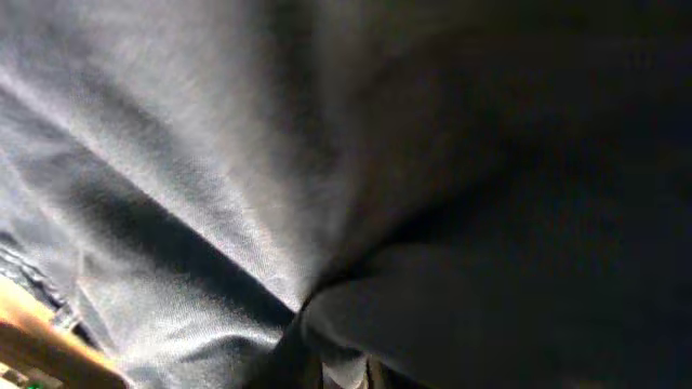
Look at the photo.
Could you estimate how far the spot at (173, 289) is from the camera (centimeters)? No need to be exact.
15 centimeters

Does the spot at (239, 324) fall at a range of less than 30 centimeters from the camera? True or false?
True

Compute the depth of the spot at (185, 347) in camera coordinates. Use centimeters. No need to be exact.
17 centimeters

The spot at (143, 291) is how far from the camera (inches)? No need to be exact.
6 inches

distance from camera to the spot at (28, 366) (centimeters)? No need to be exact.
35 centimeters

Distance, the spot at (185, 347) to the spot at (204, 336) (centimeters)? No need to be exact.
2 centimeters

